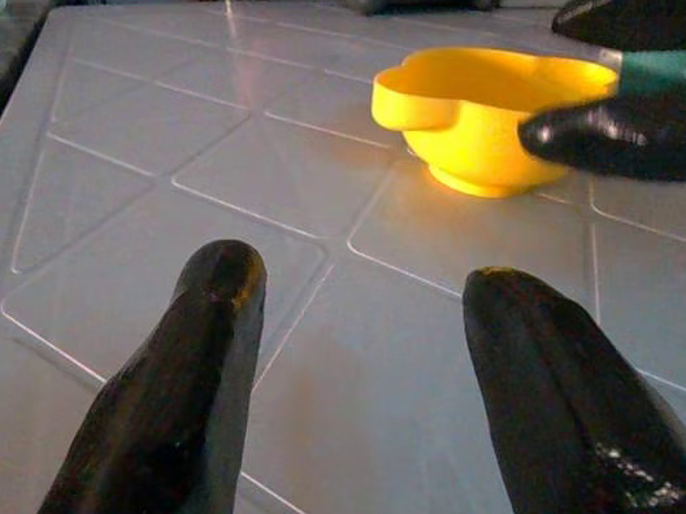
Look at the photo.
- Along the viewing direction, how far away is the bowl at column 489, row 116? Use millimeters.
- About 227 millimeters from the camera.
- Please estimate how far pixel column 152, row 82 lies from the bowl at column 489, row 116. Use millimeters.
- Roughly 269 millimeters.
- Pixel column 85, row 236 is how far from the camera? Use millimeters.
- Looks like 224 millimeters.
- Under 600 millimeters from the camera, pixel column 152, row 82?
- yes
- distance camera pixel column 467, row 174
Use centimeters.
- 25.5 centimeters or so.
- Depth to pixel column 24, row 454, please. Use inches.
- It's roughly 5.5 inches from the lens.
